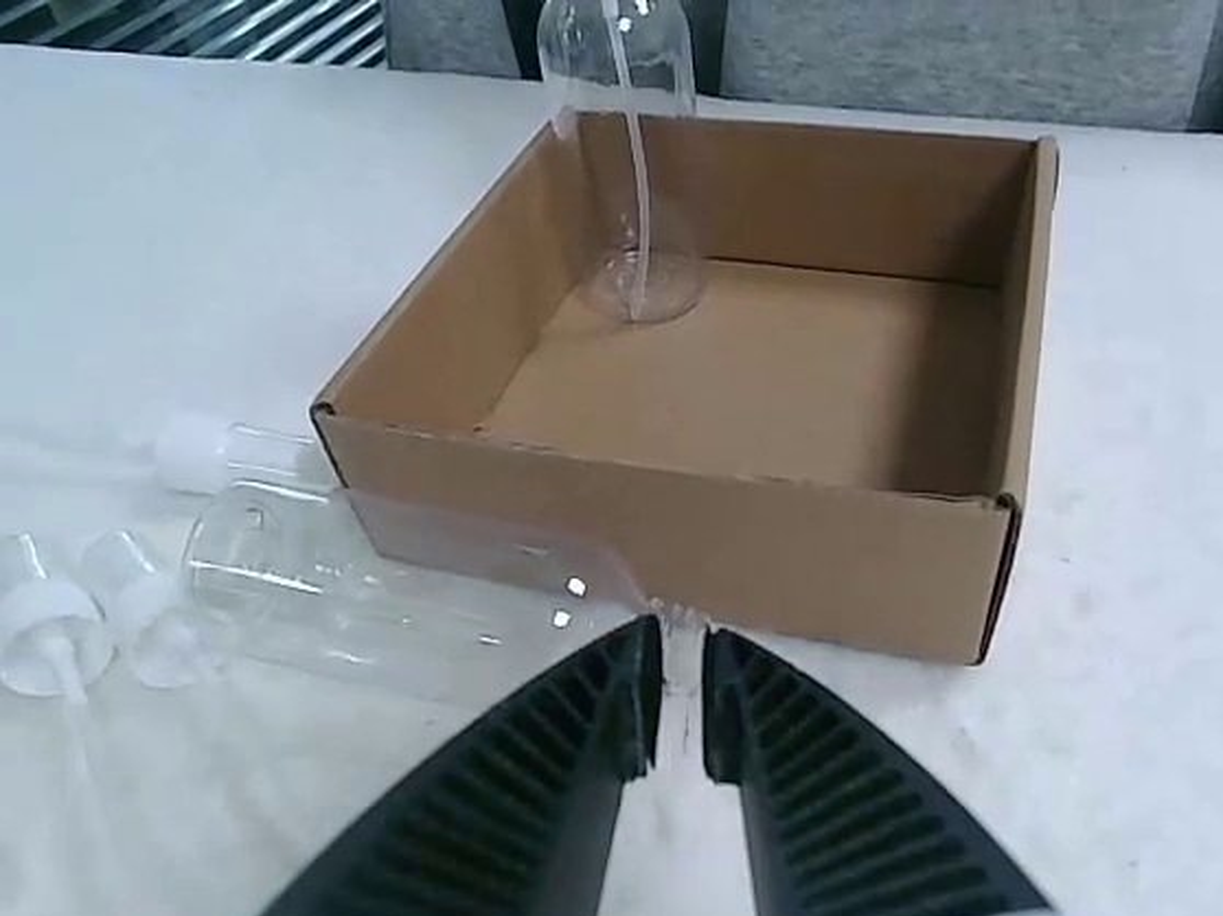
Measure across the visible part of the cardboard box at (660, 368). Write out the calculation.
Actual size ~ 16.9 cm
Endpoints: (364, 341), (1032, 404)
Size in pixels = sqrt((1032 - 364)**2 + (404 - 341)**2) = 671 px
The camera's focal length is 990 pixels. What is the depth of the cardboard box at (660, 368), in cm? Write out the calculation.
Depth = focal length * actual size / size in pixels = 990 * 16.9 / 671 = 24.9 cm
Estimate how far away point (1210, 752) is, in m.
0.236
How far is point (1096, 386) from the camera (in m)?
0.329
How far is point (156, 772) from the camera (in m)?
0.222
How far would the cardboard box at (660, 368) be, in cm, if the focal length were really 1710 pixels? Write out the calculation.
Depth = focal length * actual size / size in pixels = 1710 * 16.9 / 671 = 43.1 cm
